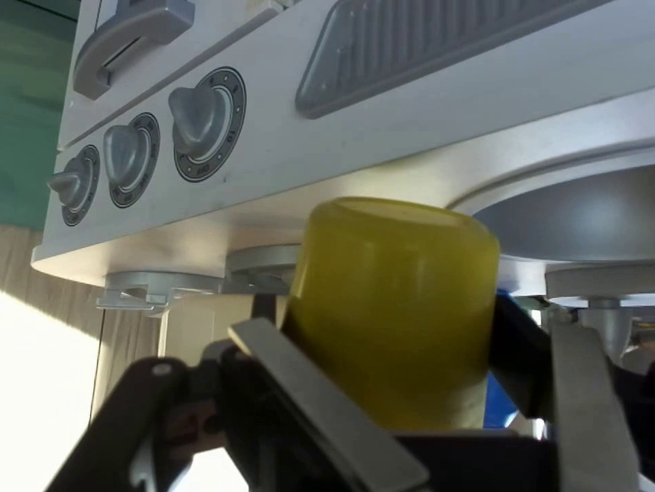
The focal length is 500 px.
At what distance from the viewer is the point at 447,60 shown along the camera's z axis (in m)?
0.15

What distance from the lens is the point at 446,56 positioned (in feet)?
0.51

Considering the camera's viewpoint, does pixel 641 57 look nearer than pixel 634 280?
Yes

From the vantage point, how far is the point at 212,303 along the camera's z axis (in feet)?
0.91

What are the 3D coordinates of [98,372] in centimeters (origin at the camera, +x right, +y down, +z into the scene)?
(-91.0, 50.4, 192.7)

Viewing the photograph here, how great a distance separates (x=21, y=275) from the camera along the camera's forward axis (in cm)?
177.9

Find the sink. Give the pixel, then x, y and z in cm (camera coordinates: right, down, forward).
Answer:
(615, 212), at (13.4, -1.6, 24.6)

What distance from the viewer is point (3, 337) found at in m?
1.71

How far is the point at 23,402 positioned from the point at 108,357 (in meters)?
0.33

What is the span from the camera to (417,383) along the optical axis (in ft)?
0.40

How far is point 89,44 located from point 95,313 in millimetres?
1876

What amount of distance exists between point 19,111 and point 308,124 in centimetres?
185.9

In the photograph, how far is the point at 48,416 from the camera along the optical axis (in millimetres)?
1784

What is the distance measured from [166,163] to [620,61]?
0.21 metres

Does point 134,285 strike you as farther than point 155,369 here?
Yes

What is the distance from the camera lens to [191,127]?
0.762 feet

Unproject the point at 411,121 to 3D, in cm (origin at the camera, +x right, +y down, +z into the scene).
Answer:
(2.6, -3.8, 15.6)

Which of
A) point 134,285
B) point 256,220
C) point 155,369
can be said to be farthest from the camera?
point 134,285

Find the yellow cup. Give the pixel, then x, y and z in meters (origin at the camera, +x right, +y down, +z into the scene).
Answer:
(396, 294), at (0.016, 0.011, 0.120)
